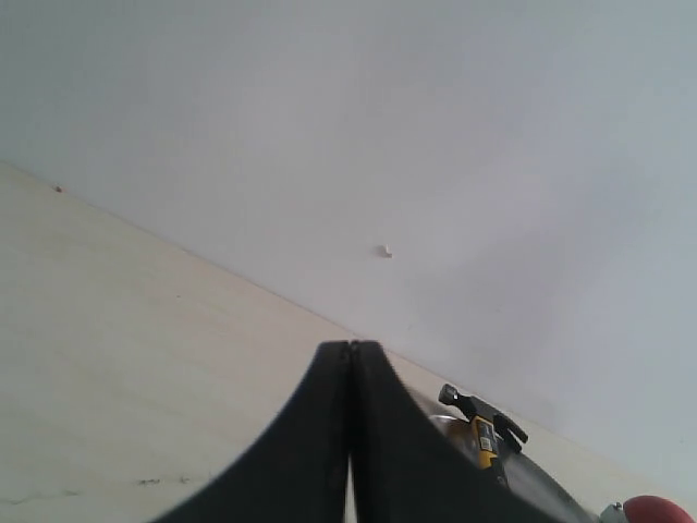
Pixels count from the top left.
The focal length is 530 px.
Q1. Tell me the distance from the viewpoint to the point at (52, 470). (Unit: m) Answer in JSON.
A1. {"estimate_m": 0.342}

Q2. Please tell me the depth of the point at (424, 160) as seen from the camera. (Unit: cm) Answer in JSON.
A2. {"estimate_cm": 63.7}

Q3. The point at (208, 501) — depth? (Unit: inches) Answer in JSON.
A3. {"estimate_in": 2.4}

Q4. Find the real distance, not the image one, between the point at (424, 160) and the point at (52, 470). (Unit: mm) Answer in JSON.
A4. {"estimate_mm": 470}

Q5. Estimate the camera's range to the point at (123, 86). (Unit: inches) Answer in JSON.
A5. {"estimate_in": 24.3}

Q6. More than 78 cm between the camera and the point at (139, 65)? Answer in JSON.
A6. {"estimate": false}

